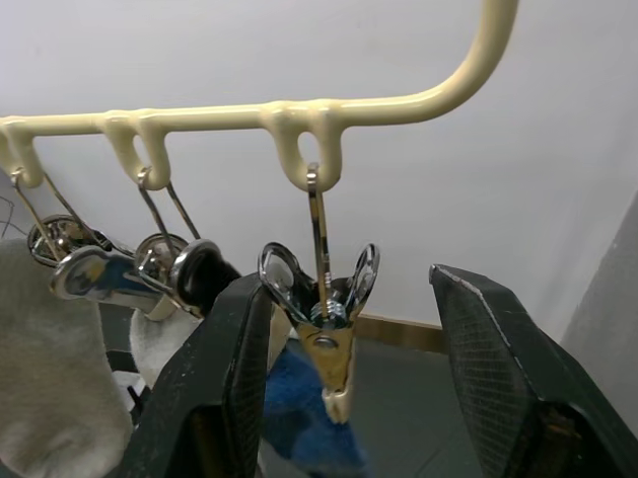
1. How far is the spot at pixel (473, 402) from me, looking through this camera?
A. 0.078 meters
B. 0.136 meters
A.
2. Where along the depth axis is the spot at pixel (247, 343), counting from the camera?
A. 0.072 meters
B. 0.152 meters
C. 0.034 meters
A.
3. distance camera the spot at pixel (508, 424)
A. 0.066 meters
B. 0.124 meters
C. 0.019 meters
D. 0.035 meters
A.
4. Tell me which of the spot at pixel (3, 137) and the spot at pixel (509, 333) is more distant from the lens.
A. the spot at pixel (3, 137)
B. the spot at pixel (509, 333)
A.
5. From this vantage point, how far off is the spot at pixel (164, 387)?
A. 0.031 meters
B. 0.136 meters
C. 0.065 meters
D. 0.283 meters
C.
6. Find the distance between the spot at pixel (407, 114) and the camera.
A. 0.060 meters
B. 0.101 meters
B.
